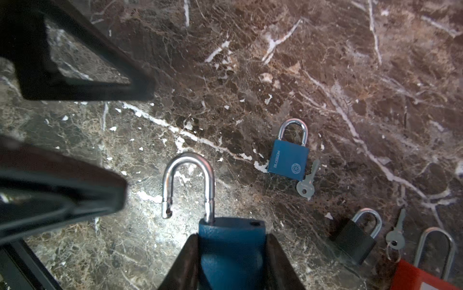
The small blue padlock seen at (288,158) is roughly 1.5 inches across.
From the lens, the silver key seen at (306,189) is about 7.0 inches away.
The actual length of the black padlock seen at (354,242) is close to 2.0 inches.
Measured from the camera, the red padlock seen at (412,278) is 5.8 inches away.
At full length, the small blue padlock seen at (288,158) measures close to 2.4 inches.
